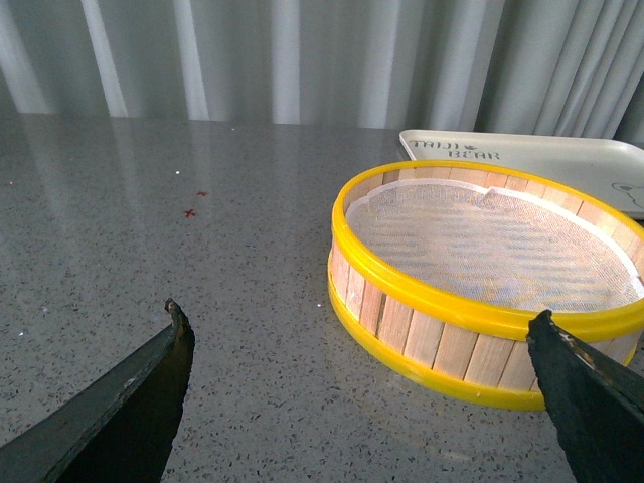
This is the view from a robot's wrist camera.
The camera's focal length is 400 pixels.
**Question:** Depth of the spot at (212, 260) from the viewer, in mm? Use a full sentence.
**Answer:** The depth of the spot at (212, 260) is 343 millimetres.

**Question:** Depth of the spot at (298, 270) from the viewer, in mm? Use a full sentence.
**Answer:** The depth of the spot at (298, 270) is 335 millimetres.

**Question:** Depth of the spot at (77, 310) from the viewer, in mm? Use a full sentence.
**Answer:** The depth of the spot at (77, 310) is 284 millimetres.

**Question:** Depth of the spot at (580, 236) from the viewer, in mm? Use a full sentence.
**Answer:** The depth of the spot at (580, 236) is 328 millimetres.

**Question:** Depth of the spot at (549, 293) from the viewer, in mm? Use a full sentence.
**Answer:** The depth of the spot at (549, 293) is 277 millimetres.

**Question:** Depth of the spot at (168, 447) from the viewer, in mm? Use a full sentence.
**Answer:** The depth of the spot at (168, 447) is 87 millimetres.

